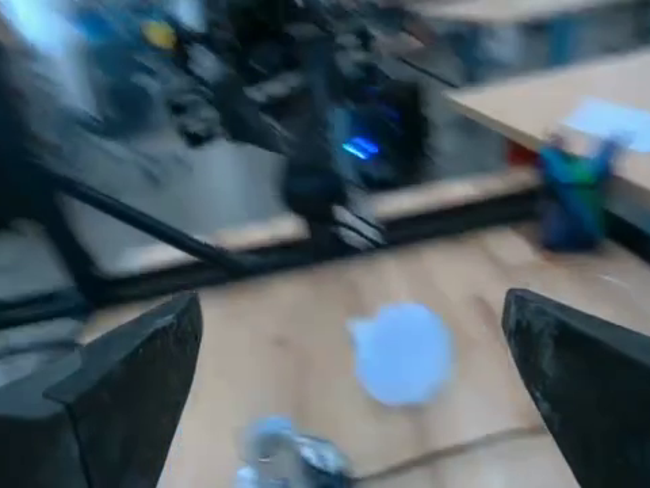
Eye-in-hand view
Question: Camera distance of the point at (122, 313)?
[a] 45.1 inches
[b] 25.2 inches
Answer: b

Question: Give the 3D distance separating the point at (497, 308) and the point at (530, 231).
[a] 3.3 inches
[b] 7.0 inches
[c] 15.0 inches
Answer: b

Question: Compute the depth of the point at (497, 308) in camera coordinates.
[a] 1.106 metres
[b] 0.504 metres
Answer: b

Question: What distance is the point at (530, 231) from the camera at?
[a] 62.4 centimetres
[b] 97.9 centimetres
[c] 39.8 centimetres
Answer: a

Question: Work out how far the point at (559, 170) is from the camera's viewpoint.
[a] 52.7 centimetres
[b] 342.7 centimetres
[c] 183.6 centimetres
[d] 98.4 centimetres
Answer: a

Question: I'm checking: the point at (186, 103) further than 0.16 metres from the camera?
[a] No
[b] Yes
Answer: b

